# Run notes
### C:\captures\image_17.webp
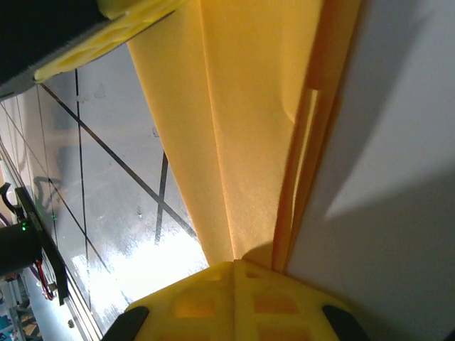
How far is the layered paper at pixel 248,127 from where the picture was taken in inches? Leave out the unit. 3.0
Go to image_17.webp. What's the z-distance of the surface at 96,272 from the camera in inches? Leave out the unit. 9.1
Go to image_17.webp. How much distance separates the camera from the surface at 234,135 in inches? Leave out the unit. 3.2
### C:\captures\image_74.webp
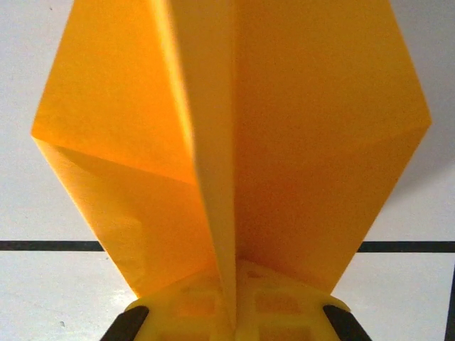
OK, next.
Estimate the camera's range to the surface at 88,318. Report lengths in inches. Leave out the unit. 4.1
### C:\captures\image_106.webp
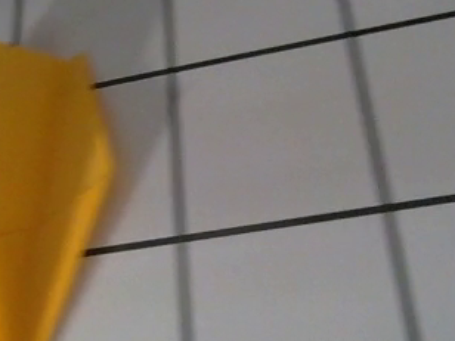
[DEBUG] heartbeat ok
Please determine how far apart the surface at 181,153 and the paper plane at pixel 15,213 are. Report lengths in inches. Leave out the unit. 3.5
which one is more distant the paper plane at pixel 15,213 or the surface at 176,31 surface at 176,31
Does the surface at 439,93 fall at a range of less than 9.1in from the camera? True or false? False.
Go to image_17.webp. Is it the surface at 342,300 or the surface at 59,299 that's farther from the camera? surface at 59,299
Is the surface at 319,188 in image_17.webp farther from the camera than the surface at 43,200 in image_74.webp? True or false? False.
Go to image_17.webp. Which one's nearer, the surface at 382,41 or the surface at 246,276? surface at 382,41
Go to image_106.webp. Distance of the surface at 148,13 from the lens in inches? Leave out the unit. 13.8
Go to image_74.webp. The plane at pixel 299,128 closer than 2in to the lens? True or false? False.
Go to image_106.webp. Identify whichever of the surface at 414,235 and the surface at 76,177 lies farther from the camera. surface at 76,177
